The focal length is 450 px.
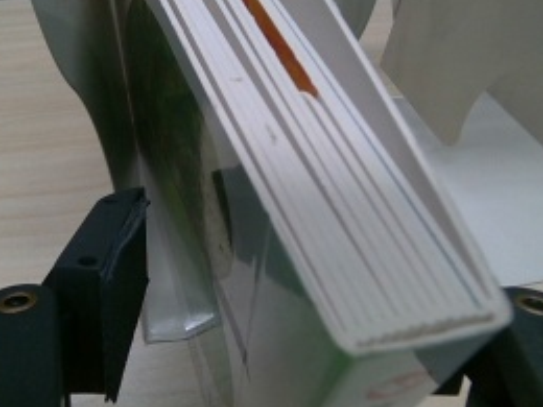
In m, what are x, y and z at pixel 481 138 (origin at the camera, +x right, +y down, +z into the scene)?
(0.117, -0.037, 0.272)

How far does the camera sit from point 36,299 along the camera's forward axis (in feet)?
0.218

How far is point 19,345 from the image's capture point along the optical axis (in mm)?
57

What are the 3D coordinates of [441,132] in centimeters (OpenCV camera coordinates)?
(8.3, -3.5, 23.7)

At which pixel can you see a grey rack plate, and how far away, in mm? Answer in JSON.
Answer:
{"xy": [518, 213], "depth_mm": 234}

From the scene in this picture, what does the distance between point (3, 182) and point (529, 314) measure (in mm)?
221

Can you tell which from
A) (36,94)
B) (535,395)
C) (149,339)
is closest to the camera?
(535,395)

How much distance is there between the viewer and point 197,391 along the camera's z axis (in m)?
0.157

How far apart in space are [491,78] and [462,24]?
1.21 inches

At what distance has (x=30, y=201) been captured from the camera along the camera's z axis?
0.204 m

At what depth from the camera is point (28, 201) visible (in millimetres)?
204

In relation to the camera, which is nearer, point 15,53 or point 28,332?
point 28,332

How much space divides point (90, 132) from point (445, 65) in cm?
18.5

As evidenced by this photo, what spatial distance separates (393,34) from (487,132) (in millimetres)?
78

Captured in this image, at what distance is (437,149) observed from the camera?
0.861 feet

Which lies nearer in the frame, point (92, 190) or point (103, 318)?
point (103, 318)

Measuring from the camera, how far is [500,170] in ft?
0.836

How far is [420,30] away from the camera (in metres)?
0.241
